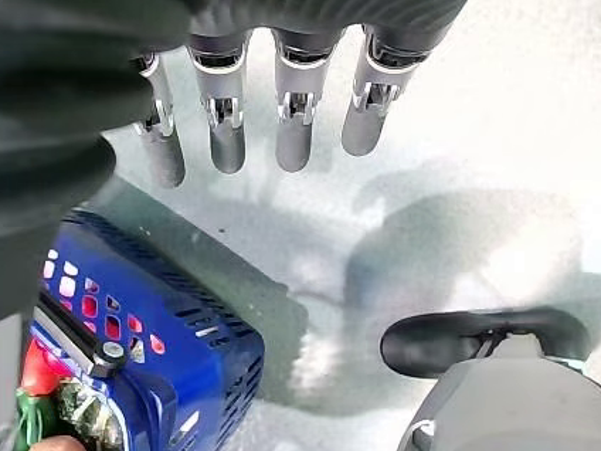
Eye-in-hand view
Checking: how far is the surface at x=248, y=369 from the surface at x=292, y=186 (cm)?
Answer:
26.9 cm.
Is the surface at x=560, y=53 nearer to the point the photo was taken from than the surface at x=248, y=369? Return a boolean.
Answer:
False
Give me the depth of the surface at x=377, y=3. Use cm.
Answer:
9.9 cm.
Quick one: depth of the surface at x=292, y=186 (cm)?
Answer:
64.2 cm.
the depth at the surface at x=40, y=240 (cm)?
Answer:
5.7 cm.
